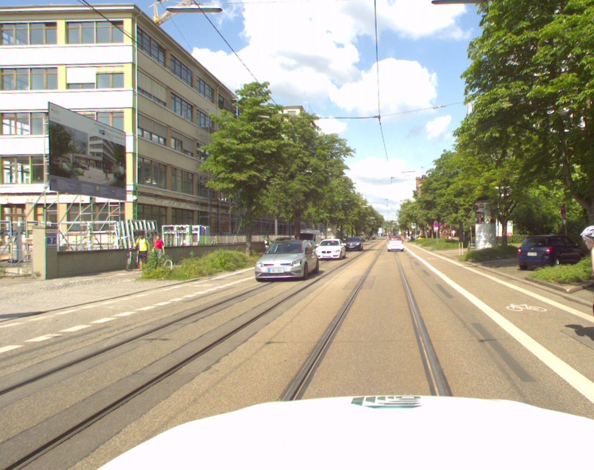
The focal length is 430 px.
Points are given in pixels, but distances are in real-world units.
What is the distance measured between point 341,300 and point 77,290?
9.50 m

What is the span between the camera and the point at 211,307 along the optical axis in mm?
9712

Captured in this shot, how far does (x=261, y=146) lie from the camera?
2618 cm

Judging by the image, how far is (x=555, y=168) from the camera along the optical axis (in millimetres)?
18017

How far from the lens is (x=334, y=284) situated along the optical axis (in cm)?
1356

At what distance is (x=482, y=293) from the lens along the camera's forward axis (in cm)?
1044

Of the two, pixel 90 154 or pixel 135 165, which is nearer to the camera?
pixel 90 154

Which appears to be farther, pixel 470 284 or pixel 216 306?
pixel 470 284

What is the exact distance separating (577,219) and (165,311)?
25.7m

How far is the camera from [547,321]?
6841 millimetres

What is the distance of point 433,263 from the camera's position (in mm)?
22311

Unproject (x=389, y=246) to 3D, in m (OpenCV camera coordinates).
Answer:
(9.23, 1.13, 40.40)

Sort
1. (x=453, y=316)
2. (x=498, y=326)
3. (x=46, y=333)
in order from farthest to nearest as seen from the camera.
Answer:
(x=46, y=333) > (x=453, y=316) > (x=498, y=326)

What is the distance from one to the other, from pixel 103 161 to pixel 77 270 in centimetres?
548

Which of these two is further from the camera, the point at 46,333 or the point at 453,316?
the point at 46,333

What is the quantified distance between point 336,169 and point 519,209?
52.2ft

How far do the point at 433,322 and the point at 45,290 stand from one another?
12842 millimetres

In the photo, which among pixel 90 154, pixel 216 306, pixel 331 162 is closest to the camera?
pixel 216 306

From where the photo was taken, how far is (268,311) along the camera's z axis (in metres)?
9.01

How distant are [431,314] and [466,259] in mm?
17887

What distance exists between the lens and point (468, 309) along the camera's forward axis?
321 inches

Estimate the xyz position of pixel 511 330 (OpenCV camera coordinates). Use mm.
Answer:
(3437, 1508, 6257)

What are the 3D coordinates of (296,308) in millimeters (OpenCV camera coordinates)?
(74, 1525, 9146)
